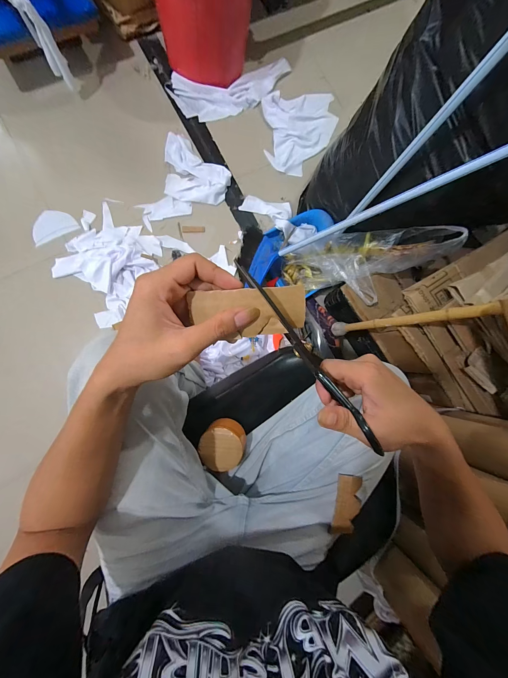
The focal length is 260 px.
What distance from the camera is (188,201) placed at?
951 mm

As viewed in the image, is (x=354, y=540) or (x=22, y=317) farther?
(x=22, y=317)

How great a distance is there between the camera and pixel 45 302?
1.073m

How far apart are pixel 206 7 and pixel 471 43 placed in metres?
0.743

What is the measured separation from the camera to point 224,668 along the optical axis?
0.219 metres

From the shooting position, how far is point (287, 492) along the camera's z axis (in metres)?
0.424

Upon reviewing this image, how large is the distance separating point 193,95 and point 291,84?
0.522 meters

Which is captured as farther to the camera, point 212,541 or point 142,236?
point 142,236

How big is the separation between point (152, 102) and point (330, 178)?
72.0cm

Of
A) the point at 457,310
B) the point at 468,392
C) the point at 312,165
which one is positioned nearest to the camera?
the point at 457,310

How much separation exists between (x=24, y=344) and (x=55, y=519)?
1.180 meters

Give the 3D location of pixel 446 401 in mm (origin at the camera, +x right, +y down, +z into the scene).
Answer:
(506, 164, 689)

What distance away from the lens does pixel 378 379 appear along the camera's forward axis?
249 mm

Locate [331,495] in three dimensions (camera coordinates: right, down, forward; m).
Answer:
(0.121, 0.243, 0.406)

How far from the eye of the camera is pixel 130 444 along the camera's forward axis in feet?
1.079

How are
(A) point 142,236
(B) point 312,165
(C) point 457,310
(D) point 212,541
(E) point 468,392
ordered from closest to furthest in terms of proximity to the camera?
(D) point 212,541
(C) point 457,310
(E) point 468,392
(A) point 142,236
(B) point 312,165

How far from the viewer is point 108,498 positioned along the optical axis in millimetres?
325

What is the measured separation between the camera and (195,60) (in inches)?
35.05

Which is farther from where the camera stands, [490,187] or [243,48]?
[243,48]

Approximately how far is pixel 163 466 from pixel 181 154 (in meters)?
1.032

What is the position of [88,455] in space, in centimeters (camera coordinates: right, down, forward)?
(-16.7, 11.7, 26.5)

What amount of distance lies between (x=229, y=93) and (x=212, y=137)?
174mm

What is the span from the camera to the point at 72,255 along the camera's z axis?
2.855 feet
